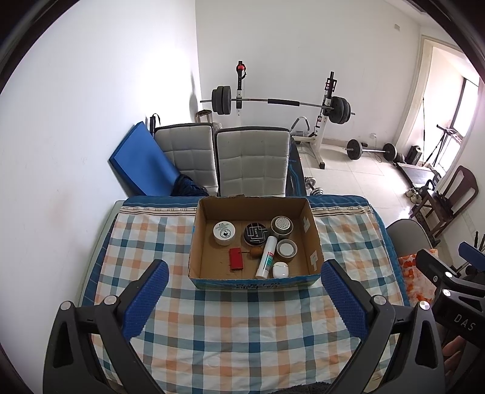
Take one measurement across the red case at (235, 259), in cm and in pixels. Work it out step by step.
Real size ≈ 6.7 cm
Endpoints: (234, 247), (237, 270)
Size in the image = √((237 - 234)² + (270 - 247)²) = 23 px
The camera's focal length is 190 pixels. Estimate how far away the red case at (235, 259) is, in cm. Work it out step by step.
Distance from the camera = focal length · real size / size in the image = 190 · 6.7 / 23 = 55.3 cm
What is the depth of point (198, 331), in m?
0.38
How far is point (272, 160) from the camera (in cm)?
94.9
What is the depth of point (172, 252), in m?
0.53
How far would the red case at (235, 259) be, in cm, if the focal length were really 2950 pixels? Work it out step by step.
Distance from the camera = focal length · real size / size in the image = 2950 · 6.7 / 23 = 859.3 cm
